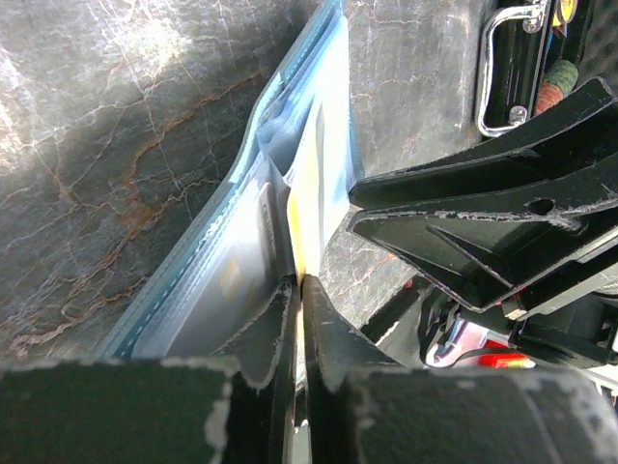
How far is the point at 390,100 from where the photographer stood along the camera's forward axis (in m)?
0.236

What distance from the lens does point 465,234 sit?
191mm

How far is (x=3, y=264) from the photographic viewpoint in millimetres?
101

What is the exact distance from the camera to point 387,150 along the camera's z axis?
0.823ft

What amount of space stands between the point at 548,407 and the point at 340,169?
158mm

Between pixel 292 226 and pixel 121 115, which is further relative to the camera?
pixel 292 226

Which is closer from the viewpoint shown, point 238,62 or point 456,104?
point 238,62

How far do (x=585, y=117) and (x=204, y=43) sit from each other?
0.522 feet

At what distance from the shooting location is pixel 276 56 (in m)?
0.156

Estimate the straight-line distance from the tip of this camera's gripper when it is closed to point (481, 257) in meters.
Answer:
0.094

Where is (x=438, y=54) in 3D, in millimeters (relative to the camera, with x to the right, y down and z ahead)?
(84, -114, 270)

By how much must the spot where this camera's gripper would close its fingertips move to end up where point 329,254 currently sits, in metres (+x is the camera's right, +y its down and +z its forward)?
(0.014, -0.007, 0.080)

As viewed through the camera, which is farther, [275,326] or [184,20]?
[184,20]

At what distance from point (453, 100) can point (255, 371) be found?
0.974 feet

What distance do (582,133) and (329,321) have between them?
15.6cm

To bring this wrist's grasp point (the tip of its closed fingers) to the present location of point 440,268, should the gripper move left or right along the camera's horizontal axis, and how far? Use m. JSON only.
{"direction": "right", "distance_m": 0.069}

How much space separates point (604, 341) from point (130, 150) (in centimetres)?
41.6

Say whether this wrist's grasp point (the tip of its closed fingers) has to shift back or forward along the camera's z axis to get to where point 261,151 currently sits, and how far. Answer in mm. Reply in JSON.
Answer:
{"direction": "back", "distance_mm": 21}

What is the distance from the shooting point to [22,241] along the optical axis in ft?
0.337

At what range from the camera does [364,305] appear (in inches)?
11.34

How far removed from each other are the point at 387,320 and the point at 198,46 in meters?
0.275

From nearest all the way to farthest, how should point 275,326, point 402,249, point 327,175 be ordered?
point 275,326 < point 327,175 < point 402,249

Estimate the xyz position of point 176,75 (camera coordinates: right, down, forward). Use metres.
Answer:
(-0.040, -0.047, 0.124)

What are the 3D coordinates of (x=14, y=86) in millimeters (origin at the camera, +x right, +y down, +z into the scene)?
(-66, -33, 93)

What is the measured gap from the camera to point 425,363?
1.416ft

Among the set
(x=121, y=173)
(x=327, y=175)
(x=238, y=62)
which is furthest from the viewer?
(x=327, y=175)

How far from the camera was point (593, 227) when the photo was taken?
0.547ft
